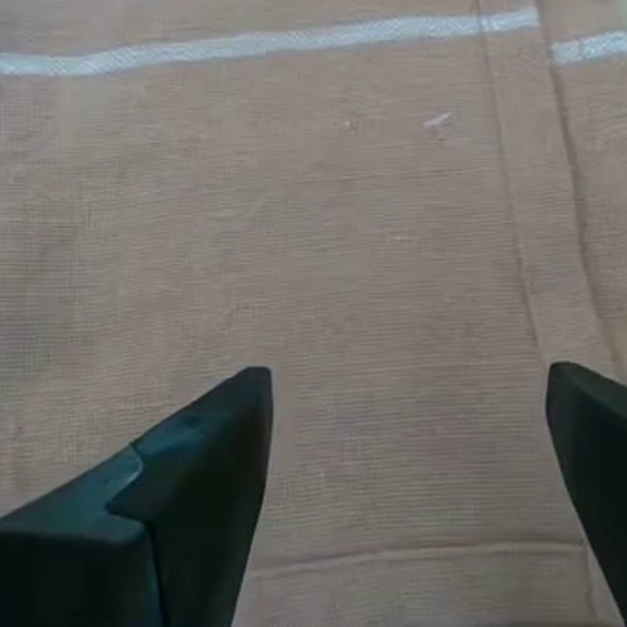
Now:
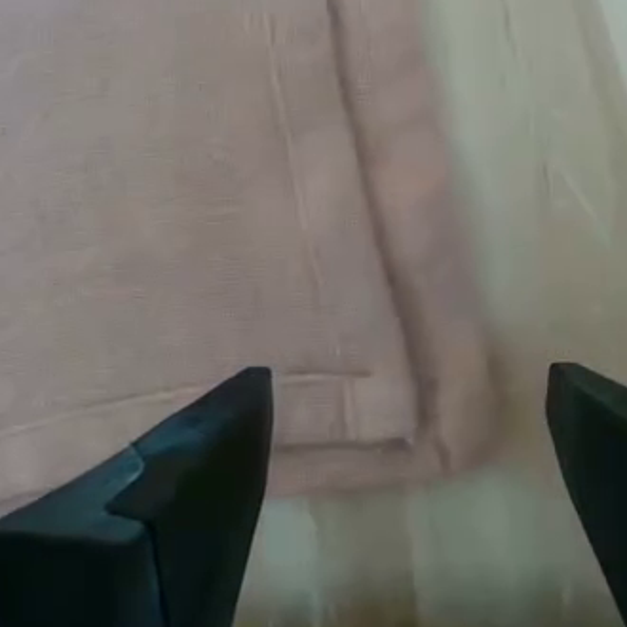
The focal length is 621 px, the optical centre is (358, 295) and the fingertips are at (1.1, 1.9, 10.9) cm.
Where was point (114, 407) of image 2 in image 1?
[335, 564]
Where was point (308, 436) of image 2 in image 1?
[551, 615]
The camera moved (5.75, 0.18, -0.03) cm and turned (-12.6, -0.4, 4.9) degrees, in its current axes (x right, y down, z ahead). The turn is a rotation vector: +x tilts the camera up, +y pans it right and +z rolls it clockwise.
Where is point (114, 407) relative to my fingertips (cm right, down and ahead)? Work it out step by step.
Same point in image 1: (335, 564)
Lens distortion: small
With the camera's turn undone = (335, 564) rotated by (12.6, 0.4, -4.9) degrees = (357, 415)
Shift in x = 357 - 114 = 243 px
Pixels from centre = 357 - 358 = -1 px
Depth = (focal length * move right - pixels from centre * move ahead) / shift = (621 * 5.75 - (-1) * (-0.03)) / 243 = (3570.75 - 0.03) / 243 = 3570.72 / 243 = 14.7 cm
Right of the camera = (x - centre x) * depth / focal length = (114 - 358) * 14.7 / 621 = -5.8 cm
Down from the camera = (y - centre y) * depth / focal length = (407 - 295) * 14.7 / 621 = 2.7 cm
From the fingertips = (right, down, depth) - fingertips = (-5.8, 2.7, 14.7) - (1.1, 1.9, 10.9) = (-6.9, 0.8, 3.8) cm
Would the fingertips close on that exact spot? no
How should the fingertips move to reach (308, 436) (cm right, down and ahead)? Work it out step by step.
Same point in image 1: (551, 615)
Lens distortion: small
With the camera's turn undone = (551, 615) rotated by (12.6, 0.4, -4.9) degrees = (559, 442)
Shift in x = 559 - 308 = 251 px
Pixels from centre = 559 - 358 = 201 px
Depth = (focal length * move right - pixels from centre * move ahead) / shift = (621 * 5.75 - 201 * (-0.03)) / 251 = (3570.75 - (-6.03)) / 251 = 3576.78 / 251 = 14.3 cm
Right of the camera = (x - centre x) * depth / focal length = (308 - 358) * 14.3 / 621 = -1.2 cm
Down from the camera = (y - centre y) * depth / focal length = (436 - 295) * 14.3 / 621 = 3.2 cm
From the fingertips = (right, down, depth) - fingertips = (-1.2, 3.2, 14.3) - (1.1, 1.9, 10.9) = (-2.3, 1.3, 3.4) cm
Would the fingertips close on that exact spot? no
